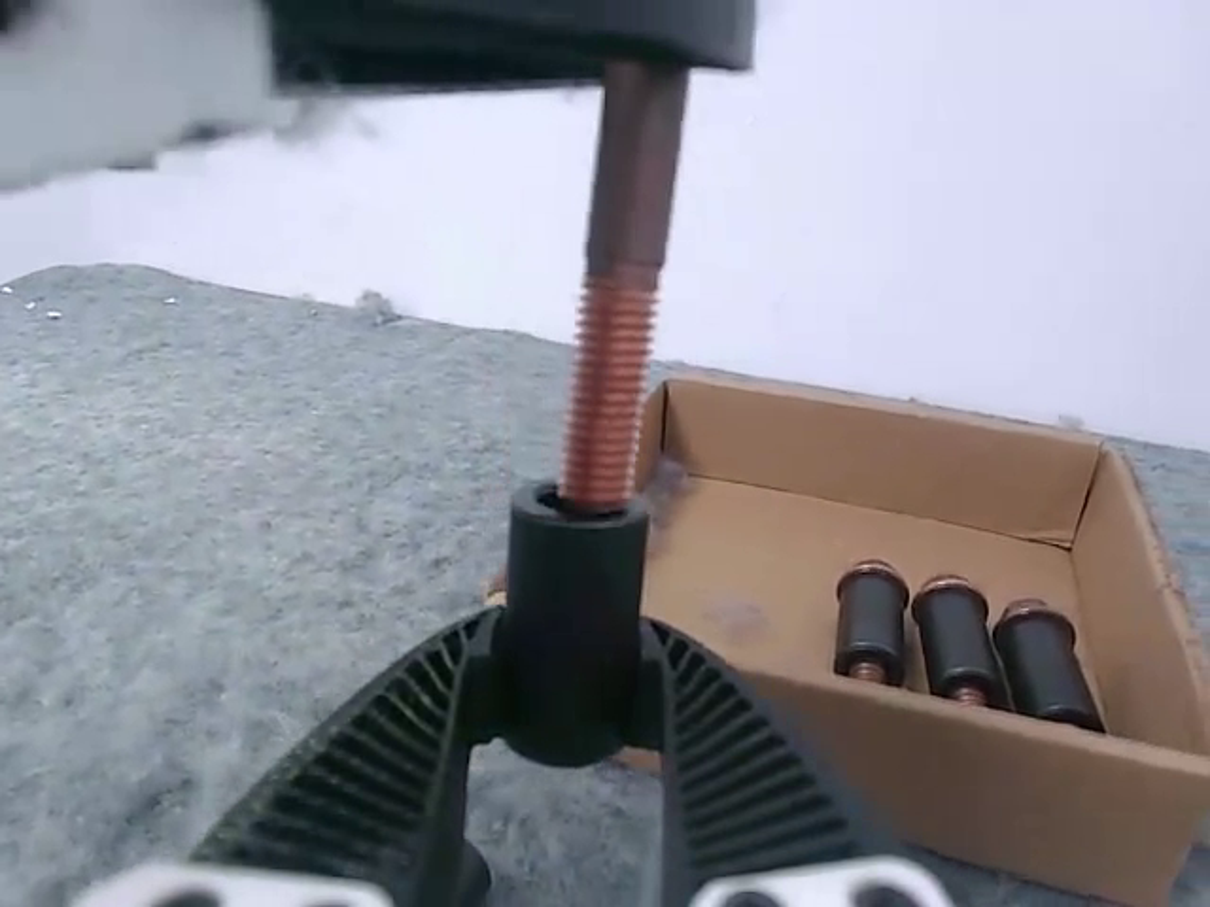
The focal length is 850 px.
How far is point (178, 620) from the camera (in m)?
0.264
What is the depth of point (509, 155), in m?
0.462
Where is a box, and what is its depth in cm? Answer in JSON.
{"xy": [887, 456], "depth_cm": 32.5}
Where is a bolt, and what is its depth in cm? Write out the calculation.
Pixel: (609, 378)
Edges: (598, 513), (648, 64)
Span in the image = √((648 - 598)² + (513 - 64)²) = 452 px
Real span ≈ 5.5 cm
Distance from the camera = focal length · real span / span in the image = 850 · 5.5 / 452 = 10.3 cm
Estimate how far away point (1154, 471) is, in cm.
37.6
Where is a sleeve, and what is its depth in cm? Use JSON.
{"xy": [571, 584], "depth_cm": 10.8}
